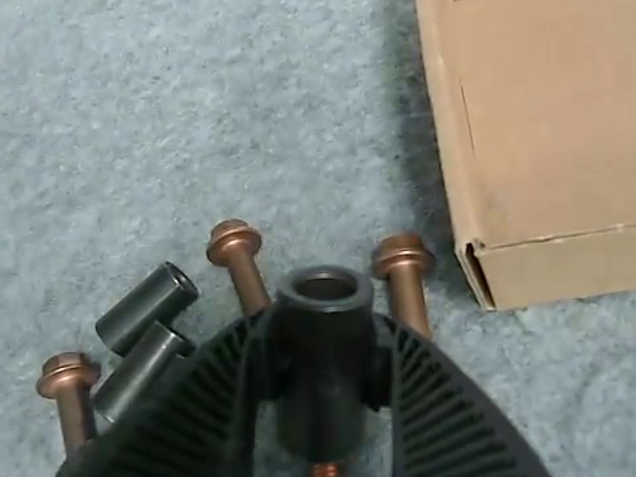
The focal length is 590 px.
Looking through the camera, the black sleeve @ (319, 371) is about 0.12 meters away.
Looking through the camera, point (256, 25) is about 0.31 meters away.
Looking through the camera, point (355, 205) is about 0.22 meters away.
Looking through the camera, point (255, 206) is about 0.24 meters away.
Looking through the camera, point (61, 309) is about 0.25 meters away.
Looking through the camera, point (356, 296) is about 0.12 meters away.
